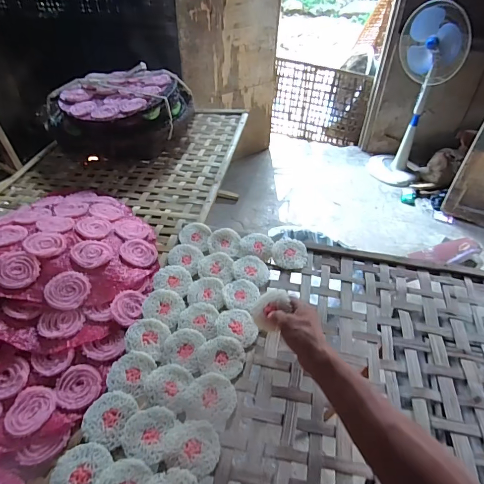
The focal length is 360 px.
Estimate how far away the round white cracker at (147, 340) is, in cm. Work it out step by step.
Edge pixels: (126, 330), (163, 344)
Physical size ≈ 6.9 cm
Size in the image = √((163 - 126)² + (344 - 330)²) = 40 px
Distance = focal length × physical size / size in the image = 360 × 6.9 / 40 = 62.1 cm
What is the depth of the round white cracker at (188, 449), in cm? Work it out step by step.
Edge pixels: (199, 420), (199, 479)
Physical size ≈ 8.4 cm
Size in the image = 479 - 420 = 59 px
Distance = focal length × physical size / size in the image = 360 × 8.4 / 59 = 51.3 cm
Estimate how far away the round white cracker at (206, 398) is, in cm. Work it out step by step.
Edge pixels: (216, 372), (198, 420)
Physical size ≈ 7.9 cm
Size in the image = √((216 - 198)² + (420 - 372)²) = 51 px
Distance = focal length × physical size / size in the image = 360 × 7.9 / 51 = 55.8 cm
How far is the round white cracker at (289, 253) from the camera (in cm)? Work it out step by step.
Edge pixels: (272, 254), (307, 254)
Physical size ≈ 7.8 cm
Size in the image = 307 - 272 = 35 px
Distance = focal length × physical size / size in the image = 360 × 7.8 / 35 = 80.2 cm
